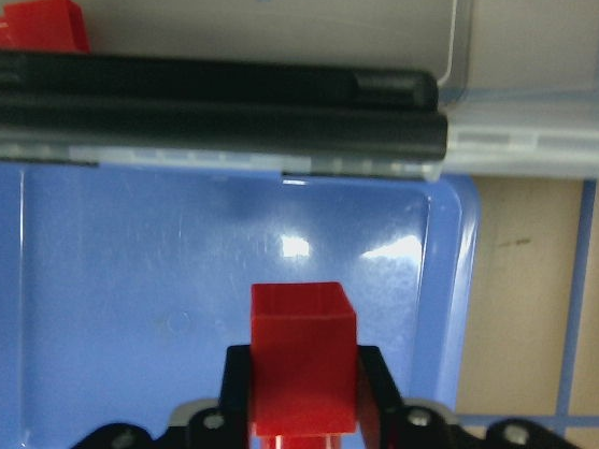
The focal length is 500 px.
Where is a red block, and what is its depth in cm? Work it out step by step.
Pixel: (303, 346)
Edges: (253, 365), (356, 365)
Size in the image = 356 − 253 = 103 px
True size ≈ 3.0 cm
Depth = focal length × true size ÷ size in the image = 500 × 3.0 ÷ 103 = 14.6 cm
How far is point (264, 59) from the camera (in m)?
0.335
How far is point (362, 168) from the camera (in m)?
0.180
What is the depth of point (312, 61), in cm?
33.6
